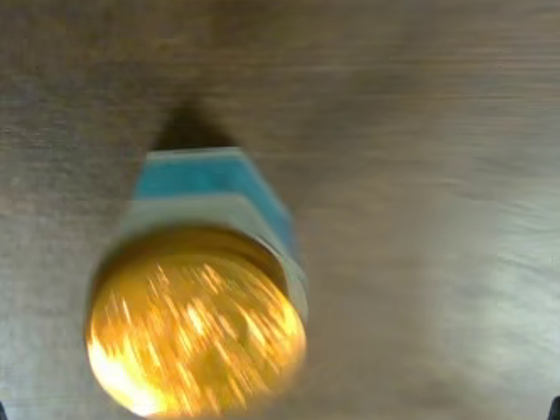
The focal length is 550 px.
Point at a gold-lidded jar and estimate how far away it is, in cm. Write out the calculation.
Position in the image: (193, 326)
Opposite edges: (88, 348), (289, 298)
Size in the image = sqrt((289 - 88)^2 + (348 - 298)^2) = 207 px
Actual size: about 3.7 cm
Depth = focal length * actual size / size in the image = 550 * 3.7 / 207 = 9.8 cm
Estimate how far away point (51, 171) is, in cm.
14.1
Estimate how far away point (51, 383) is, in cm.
17.2
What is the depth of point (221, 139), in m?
0.14
